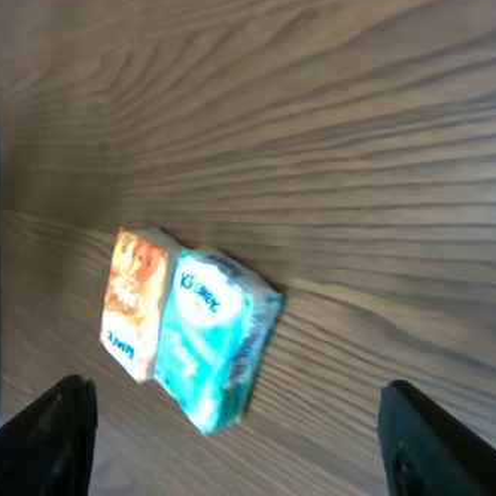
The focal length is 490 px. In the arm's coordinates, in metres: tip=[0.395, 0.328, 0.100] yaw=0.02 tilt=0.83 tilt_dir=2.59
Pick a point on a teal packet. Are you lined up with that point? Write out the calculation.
Teal packet: at (221, 312)
Going straight down, the gripper lands at: (449, 319)
Gap right in the picture ≈ -0.091 m
Gap up in the picture ≈ -0.006 m
Picture right, in the arm's axes = (cos(yaw), sin(yaw)) = (cos(0.02), sin(0.02)) = (1.000, 0.020)
Picture up, in the arm's axes = (-sin(yaw), cos(yaw)) = (-0.020, 1.000)
Move = gap right · picture right + gap up · picture up = -0.091 · (1.000, 0.020) + (-0.006) · (-0.020, 1.000) = (-0.091, -0.008) m
Target = tip + move = (0.395, 0.328) + (-0.091, -0.008) = (0.304, 0.320) m
Distance to move = √((-0.091)² + (-0.008)²) = 0.091 m
Lined up (within 0.02 m)? 0.091 ≥ 0.02, so no
